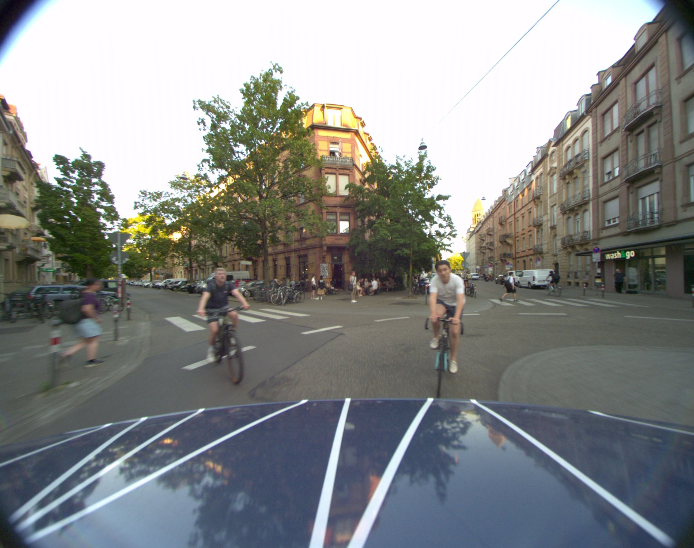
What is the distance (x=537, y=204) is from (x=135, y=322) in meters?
42.2

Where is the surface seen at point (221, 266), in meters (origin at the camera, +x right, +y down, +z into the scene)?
(-21.77, -1.76, 41.73)

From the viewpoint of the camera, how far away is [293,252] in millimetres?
25952

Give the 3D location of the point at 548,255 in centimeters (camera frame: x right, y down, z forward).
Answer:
(2418, -262, 2940)

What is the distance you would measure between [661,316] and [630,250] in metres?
10.6

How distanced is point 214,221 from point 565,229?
33.8 metres

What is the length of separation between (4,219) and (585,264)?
4682cm

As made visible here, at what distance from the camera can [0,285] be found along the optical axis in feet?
63.2

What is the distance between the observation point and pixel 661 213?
14543 millimetres

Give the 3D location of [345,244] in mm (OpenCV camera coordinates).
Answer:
(-256, -2708, 20272)

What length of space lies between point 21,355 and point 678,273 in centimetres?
2684

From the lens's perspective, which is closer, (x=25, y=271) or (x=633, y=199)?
(x=633, y=199)

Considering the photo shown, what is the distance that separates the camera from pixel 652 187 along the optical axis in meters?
15.3

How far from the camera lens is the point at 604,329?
7.16m

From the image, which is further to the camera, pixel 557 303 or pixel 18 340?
pixel 557 303

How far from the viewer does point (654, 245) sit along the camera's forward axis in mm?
13655

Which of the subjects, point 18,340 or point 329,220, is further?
point 329,220

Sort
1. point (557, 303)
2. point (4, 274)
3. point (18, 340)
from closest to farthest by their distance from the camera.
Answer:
point (18, 340), point (557, 303), point (4, 274)

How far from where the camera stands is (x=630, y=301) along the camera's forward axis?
43.7 feet

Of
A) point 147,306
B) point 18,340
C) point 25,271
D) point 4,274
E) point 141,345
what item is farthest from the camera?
point 25,271

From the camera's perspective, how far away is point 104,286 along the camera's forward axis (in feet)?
64.8

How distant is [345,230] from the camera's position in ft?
75.6

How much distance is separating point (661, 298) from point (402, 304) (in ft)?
49.4
